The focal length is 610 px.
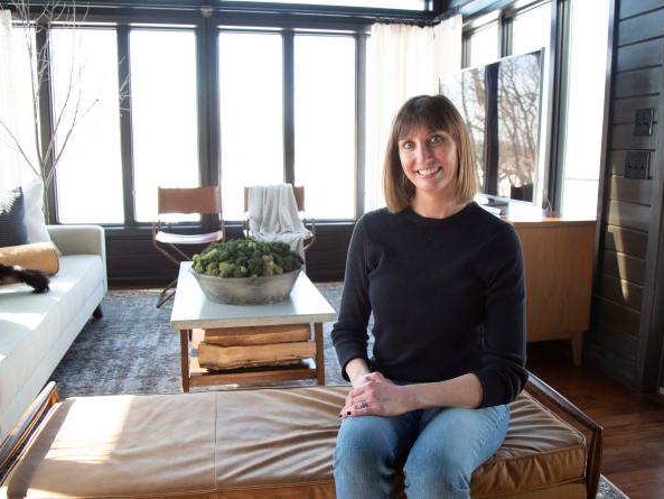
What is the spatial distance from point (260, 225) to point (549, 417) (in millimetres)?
3391

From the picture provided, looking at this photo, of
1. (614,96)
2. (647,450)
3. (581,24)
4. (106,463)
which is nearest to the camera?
(106,463)

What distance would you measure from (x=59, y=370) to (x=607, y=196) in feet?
9.41

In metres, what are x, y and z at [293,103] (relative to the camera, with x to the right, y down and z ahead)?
(-0.33, -1.26, 5.27)

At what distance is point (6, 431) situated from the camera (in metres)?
2.07

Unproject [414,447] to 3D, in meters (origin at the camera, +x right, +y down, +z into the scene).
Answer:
(0.17, 0.42, 1.28)

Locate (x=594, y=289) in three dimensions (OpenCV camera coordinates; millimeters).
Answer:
(1356, 209, 3128)

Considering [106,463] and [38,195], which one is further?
[38,195]

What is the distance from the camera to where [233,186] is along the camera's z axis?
210 inches

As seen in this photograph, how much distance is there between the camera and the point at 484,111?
3774mm

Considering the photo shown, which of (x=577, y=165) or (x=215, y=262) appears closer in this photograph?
(x=215, y=262)

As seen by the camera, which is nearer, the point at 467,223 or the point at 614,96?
the point at 467,223

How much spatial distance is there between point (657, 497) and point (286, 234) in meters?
3.12

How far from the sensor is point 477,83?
12.6 feet

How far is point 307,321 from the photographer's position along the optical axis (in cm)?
239

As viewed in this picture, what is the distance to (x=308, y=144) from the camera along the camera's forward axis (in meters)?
5.39

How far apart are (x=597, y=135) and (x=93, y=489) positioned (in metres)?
3.04

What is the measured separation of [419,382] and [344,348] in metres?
0.22

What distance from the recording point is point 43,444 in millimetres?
1477

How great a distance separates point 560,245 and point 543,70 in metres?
0.91

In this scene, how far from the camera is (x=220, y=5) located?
4958 mm

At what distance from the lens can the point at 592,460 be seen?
1.41m

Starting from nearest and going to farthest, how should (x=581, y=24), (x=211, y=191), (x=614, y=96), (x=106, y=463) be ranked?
1. (x=106, y=463)
2. (x=614, y=96)
3. (x=581, y=24)
4. (x=211, y=191)
